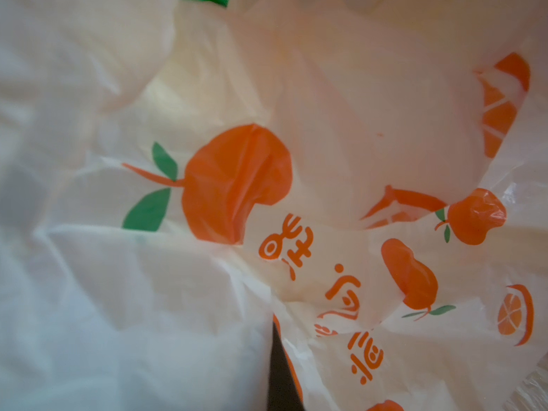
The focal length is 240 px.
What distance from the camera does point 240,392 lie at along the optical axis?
2.48 inches

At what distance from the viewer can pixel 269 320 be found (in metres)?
0.145

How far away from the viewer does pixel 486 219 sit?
0.682 feet

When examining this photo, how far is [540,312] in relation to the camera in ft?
0.676

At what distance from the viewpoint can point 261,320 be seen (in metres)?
0.143

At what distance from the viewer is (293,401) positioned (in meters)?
0.060

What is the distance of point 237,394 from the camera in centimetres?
6.3

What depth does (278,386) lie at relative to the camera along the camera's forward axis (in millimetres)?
64
